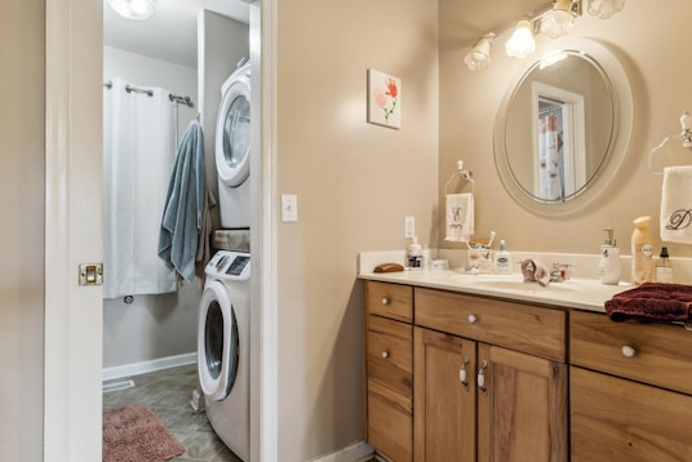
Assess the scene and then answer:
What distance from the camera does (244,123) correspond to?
2.08 meters

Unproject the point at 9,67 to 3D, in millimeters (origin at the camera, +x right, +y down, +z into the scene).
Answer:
(-933, -455, 1091)

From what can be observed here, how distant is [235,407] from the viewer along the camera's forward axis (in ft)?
5.63

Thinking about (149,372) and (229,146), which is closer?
(229,146)

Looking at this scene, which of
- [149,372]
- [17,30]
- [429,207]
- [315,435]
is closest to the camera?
[17,30]

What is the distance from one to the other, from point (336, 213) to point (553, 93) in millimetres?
1107

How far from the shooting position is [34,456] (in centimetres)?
110

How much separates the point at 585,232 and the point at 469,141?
756 millimetres

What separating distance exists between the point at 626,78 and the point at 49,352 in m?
2.15

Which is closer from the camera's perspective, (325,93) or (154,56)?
(325,93)

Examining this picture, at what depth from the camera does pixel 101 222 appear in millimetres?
1188

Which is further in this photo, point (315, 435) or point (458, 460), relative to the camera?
point (315, 435)

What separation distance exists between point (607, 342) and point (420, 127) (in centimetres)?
145

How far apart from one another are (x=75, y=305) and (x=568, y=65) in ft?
6.64

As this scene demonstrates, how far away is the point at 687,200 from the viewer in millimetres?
1086

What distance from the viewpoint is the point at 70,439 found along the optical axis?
1.13 metres

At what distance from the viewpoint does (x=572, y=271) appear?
56.0 inches

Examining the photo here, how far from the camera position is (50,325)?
3.64 ft

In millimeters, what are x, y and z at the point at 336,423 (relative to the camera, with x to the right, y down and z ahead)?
(-39, 893, 1652)

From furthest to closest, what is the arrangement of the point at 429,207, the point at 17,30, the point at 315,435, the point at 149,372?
1. the point at 149,372
2. the point at 429,207
3. the point at 315,435
4. the point at 17,30

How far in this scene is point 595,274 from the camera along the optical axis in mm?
1350

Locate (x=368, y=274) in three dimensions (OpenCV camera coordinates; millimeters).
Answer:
(114, 208, 1714)

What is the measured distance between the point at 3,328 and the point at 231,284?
0.83m
